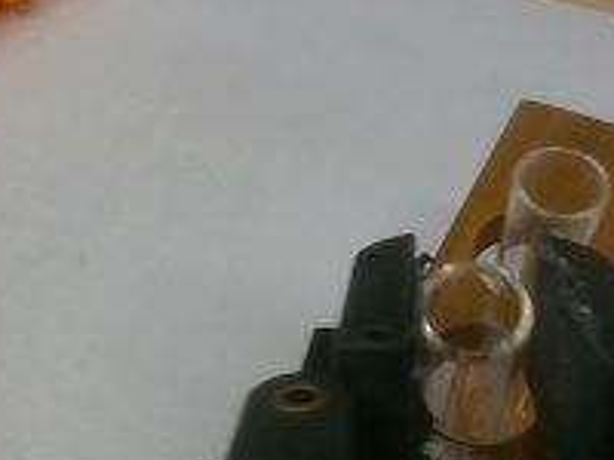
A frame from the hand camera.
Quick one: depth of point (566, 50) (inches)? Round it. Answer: 12 in
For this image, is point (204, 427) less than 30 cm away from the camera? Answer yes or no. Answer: yes
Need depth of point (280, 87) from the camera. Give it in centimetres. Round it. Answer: 30 cm
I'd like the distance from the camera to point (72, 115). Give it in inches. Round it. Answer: 12 in
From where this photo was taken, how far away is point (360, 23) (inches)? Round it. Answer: 13 in
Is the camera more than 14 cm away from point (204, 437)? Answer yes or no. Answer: yes
